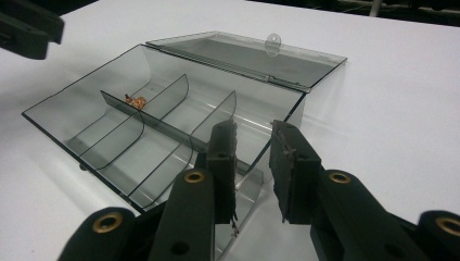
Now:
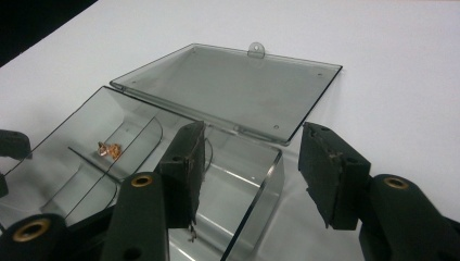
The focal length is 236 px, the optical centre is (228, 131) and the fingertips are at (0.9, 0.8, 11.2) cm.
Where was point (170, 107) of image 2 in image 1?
[208, 61]
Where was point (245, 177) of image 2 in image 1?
[260, 123]
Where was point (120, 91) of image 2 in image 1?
[157, 48]
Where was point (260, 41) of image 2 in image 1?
[278, 33]
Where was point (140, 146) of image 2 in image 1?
[164, 101]
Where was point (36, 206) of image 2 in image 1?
[62, 138]
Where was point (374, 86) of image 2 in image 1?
[373, 74]
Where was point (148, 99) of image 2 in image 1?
[185, 55]
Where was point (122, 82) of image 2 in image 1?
[157, 44]
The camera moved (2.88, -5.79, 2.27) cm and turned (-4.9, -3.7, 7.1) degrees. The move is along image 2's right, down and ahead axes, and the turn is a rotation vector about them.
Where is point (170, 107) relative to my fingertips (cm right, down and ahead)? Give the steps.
Match in image 1: (208, 61)
Lens distortion: small
Corrected for the turn = (208, 61) rotated by (4.9, 3.7, -7.1) degrees = (213, 41)
Shift in y = 41 - 107 = -66 px
Pixels from centre = 41 - 131 = -90 px
Depth = (focal length × move down - pixels from centre × move ahead) / shift = (236 × (-5.79) - (-90) × 2.27) / (-66) = (-1366.44 - (-204.3)) / (-66) = -1162.14 / (-66) = 17.6 cm
Right of the camera = (x - centre x) × depth / focal length = (170 - 228) × 17.6 / 236 = -4.3 cm
Down from the camera = (y - centre y) × depth / focal length = (107 - 131) × 17.6 / 236 = -1.8 cm
Offset = (right, down, depth) - fingertips = (-4.3, -1.8, 17.6) - (0.9, 0.8, 11.2) = (-5.2, -2.6, 6.4) cm
Would closing now pinch that exact spot? no
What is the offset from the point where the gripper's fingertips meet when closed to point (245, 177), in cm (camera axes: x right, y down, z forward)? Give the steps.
Match in image 1: (260, 123)
Lens distortion: small
Corrected for the turn = (260, 123) rotated by (4.9, 3.7, -7.1) degrees = (273, 98)
Shift in y = 98 - 177 = -79 px
Pixels from centre = 98 - 131 = -33 px
Depth = (focal length × move down - pixels from centre × move ahead) / shift = (236 × (-5.79) - (-33) × 2.27) / (-79) = (-1366.44 - (-74.91)) / (-79) = -1291.53 / (-79) = 16.3 cm
Right of the camera = (x - centre x) × depth / focal length = (245 - 228) × 16.3 / 236 = 1.2 cm
Down from the camera = (y - centre y) × depth / focal length = (177 - 131) × 16.3 / 236 = 3.2 cm
Offset = (right, down, depth) - fingertips = (1.2, 3.2, 16.3) - (0.9, 0.8, 11.2) = (0.3, 2.4, 5.1) cm
Would closing now pinch that exact spot? no
